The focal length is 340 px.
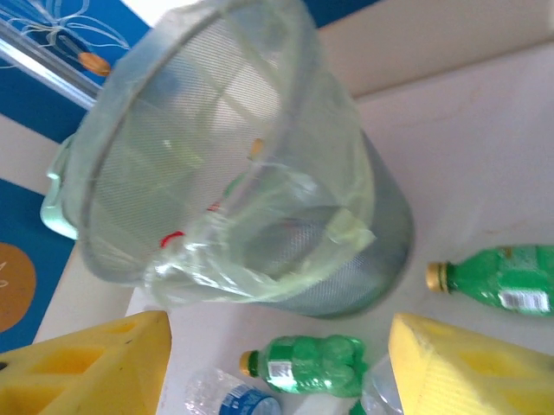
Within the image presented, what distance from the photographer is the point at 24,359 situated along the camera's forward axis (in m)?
0.066

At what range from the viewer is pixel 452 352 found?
0.227ft

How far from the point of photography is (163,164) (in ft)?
1.309

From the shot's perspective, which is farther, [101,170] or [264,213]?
[101,170]

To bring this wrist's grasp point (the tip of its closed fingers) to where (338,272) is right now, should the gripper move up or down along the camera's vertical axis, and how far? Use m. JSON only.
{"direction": "down", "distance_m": 0.025}

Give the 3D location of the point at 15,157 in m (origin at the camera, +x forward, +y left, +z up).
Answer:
(0.626, 0.484, 0.093)

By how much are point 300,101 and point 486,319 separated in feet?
0.947

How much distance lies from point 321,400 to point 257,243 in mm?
277

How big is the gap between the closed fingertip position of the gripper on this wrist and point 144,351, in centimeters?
3.5

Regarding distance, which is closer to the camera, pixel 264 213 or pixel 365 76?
pixel 264 213

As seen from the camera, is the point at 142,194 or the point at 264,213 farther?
the point at 142,194

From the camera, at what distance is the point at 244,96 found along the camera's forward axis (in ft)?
1.293

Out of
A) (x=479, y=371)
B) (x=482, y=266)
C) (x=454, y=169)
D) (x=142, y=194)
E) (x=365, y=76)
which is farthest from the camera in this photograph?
(x=365, y=76)

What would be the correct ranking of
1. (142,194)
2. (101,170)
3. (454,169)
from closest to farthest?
(101,170), (142,194), (454,169)

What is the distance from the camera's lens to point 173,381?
0.545 m

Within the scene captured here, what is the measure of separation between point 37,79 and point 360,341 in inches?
29.30

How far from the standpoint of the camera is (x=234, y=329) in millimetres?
514

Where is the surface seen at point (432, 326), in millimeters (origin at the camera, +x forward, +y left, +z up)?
(82, -38, -29)

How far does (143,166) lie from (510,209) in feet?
1.311

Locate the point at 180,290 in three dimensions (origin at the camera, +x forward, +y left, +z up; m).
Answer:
(0.216, 0.060, -0.053)

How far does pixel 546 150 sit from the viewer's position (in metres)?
0.357

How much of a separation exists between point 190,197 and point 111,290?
1.509 ft

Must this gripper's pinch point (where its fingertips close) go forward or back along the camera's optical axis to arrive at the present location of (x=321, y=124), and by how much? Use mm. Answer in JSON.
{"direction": "forward", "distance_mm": 105}

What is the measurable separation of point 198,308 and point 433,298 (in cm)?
37.8

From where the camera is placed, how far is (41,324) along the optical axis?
64.0cm

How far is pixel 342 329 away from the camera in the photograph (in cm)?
40.9

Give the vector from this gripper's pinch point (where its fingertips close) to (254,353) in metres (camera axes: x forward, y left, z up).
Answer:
(0.335, 0.028, -0.151)
